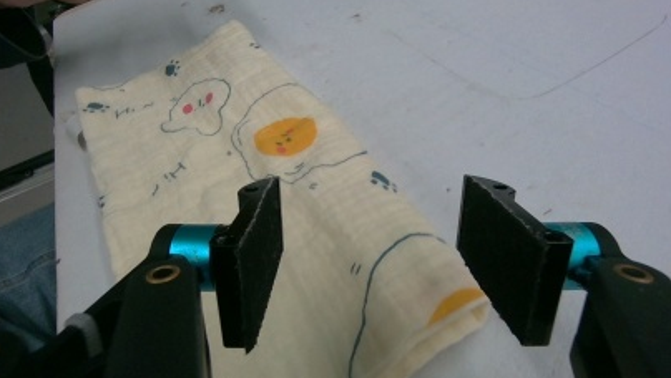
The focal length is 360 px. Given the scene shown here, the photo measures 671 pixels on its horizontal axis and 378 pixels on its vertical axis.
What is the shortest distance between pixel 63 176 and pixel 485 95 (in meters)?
0.284

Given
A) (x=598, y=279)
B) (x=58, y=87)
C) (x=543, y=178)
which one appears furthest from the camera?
(x=58, y=87)

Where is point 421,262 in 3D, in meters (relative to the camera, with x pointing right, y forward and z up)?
(0.032, 0.136, -0.028)

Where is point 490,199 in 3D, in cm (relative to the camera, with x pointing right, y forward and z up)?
(3.7, 8.7, -0.3)

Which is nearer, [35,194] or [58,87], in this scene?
[58,87]

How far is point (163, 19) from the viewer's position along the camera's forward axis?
37.7cm

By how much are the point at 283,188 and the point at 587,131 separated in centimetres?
15.8

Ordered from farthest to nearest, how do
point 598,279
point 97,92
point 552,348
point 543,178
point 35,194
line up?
point 35,194 → point 97,92 → point 543,178 → point 552,348 → point 598,279

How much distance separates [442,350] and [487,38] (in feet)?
0.690

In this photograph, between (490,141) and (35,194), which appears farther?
(35,194)

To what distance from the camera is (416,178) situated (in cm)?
18.7

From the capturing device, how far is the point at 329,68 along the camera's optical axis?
262 millimetres

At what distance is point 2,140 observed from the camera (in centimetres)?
148.1

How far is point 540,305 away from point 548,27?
0.795 ft

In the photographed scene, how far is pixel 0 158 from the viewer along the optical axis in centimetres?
140.3

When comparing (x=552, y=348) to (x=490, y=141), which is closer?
(x=552, y=348)

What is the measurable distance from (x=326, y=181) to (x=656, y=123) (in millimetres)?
168

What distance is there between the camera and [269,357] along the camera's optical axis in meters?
0.145

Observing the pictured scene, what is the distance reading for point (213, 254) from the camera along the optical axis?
7.0 centimetres

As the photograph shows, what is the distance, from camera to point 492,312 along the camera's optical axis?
140 mm

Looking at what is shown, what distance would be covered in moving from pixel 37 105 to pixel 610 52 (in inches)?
81.77

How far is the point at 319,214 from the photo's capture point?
0.166 m

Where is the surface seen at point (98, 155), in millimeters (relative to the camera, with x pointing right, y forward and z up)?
(-158, 238, 23)
